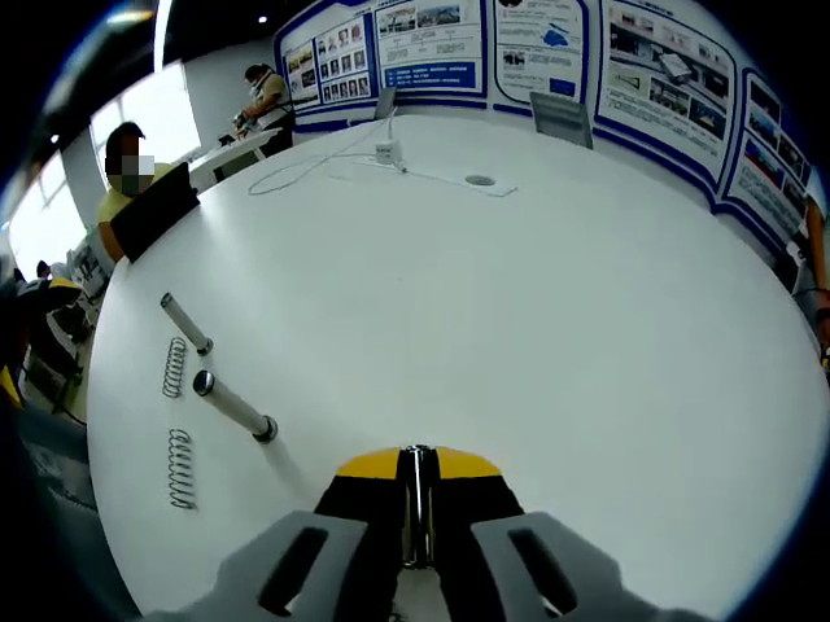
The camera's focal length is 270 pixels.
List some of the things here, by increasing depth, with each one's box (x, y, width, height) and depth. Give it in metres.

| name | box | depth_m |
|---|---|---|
| metal rod | [193, 371, 85, 72] | 0.120 |
| white power adapter | [376, 108, 27, 59] | 0.369 |
| gray chair | [530, 92, 63, 57] | 0.884 |
| gray chair | [374, 87, 23, 34] | 1.936 |

